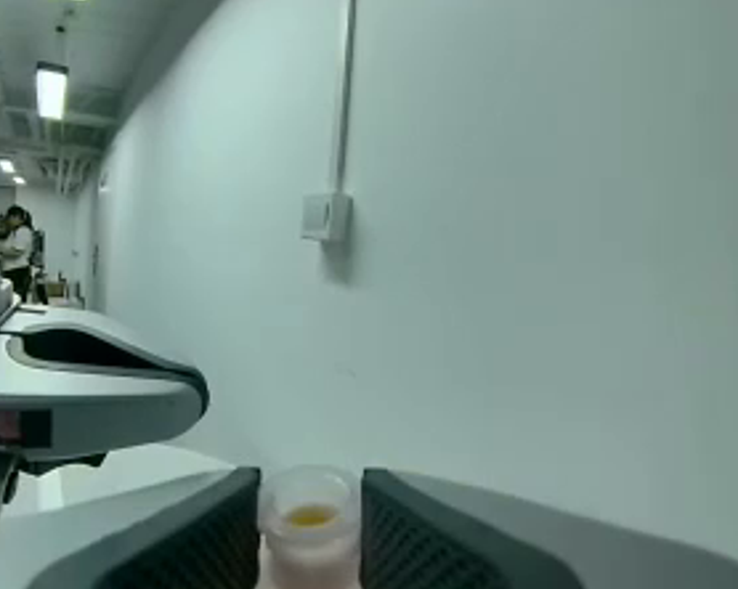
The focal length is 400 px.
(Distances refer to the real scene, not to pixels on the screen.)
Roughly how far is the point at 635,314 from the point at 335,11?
2.544ft

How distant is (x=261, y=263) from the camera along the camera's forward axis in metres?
0.946

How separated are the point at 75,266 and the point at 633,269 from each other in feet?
15.921

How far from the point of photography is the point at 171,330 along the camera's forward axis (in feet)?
4.969

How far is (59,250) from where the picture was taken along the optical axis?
361.2 cm

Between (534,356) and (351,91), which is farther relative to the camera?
(351,91)

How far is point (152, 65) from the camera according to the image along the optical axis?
2.049 meters

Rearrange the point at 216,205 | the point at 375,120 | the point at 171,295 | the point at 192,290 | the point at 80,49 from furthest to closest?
the point at 80,49, the point at 171,295, the point at 192,290, the point at 216,205, the point at 375,120

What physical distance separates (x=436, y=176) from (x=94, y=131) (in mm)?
4246

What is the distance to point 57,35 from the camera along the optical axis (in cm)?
191.0

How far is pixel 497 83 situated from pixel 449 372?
15.69 inches

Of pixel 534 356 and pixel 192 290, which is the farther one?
pixel 192 290

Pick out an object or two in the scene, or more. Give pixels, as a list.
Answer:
- small container (309, 516)

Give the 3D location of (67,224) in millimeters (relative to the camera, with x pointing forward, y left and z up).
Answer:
(3647, 3336, 763)

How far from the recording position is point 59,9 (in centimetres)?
162.6

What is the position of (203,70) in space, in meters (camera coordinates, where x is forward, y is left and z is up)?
(1.312, 0.618, 0.867)

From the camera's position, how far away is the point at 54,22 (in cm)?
175.0

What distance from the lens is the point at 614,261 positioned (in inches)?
15.97
